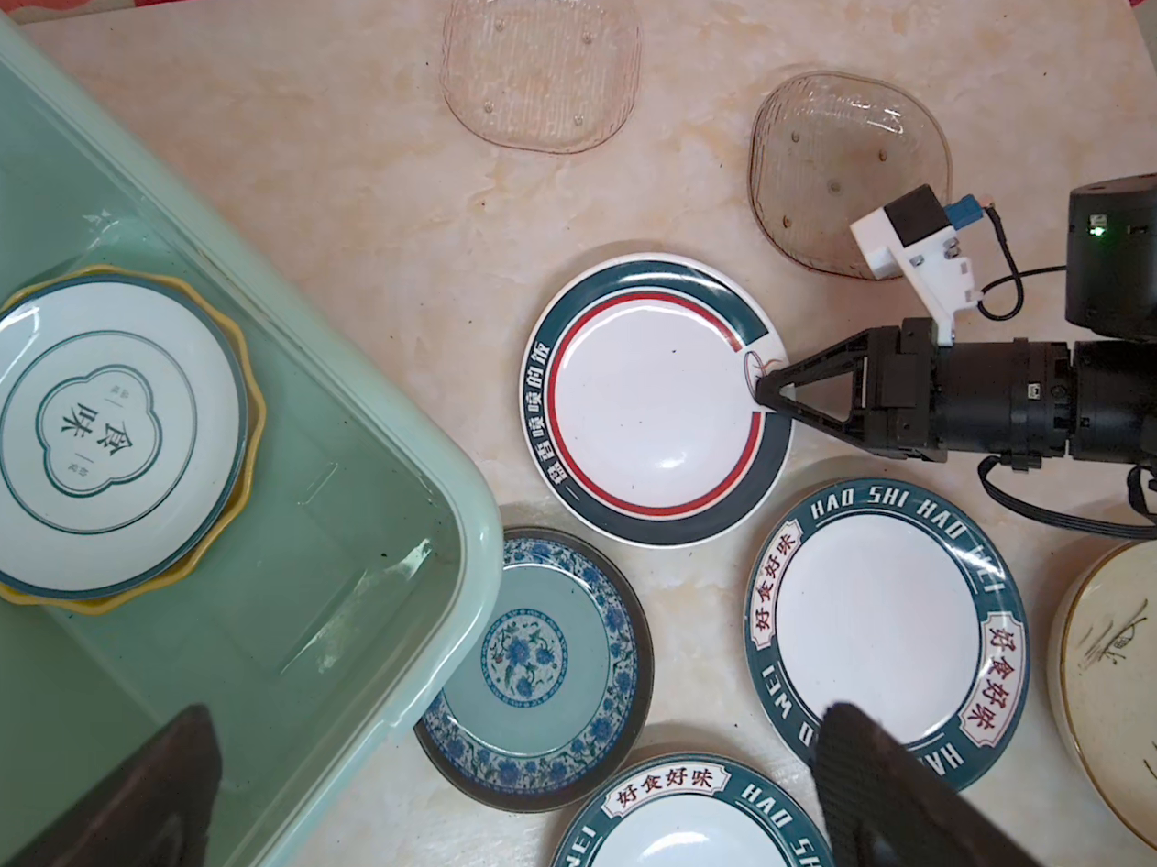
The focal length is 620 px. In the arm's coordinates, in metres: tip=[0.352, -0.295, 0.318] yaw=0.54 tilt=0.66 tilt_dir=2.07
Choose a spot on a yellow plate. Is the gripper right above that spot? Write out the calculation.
Yellow plate: pixel (245, 479)
Where the gripper would land: (497, 567)
Error right in the picture ≈ -0.152 m
Error up in the picture ≈ 0.052 m
Picture right, in the arm's axes = (cos(yaw), sin(yaw)) = (cos(0.54), sin(0.54)) = (0.858, 0.514)
Picture up, in the arm's axes = (-sin(yaw), cos(yaw)) = (-0.514, 0.858)
Move = error right × picture right + error up × picture up = -0.152 × (0.858, 0.514) + 0.052 × (-0.514, 0.858) = (-0.157, -0.034) m
Target = tip + move = (0.352, -0.295) + (-0.157, -0.034) = (0.195, -0.329) m
Distance to move = √((-0.157)² + (-0.034)²) = 0.161 m
Lined up (within 0.02 m)? 0.161 ≥ 0.02, so no
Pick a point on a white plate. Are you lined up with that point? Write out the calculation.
White plate: pixel (91, 432)
Where the gripper would land: (497, 567)
Error right in the picture ≈ -0.248 m
Error up in the picture ≈ 0.079 m
Picture right, in the arm's axes = (cos(yaw), sin(yaw)) = (cos(0.54), sin(0.54)) = (0.858, 0.514)
Picture up, in the arm's axes = (-sin(yaw), cos(yaw)) = (-0.514, 0.858)
Move = error right × picture right + error up × picture up = -0.248 × (0.858, 0.514) + 0.079 × (-0.514, 0.858) = (-0.253, -0.060) m
Target = tip + move = (0.352, -0.295) + (-0.253, -0.060) = (0.099, -0.355) m
Distance to move = √((-0.253)² + (-0.060)²) = 0.260 m
Lined up (within 0.02 m)? 0.260 ≥ 0.02, so no
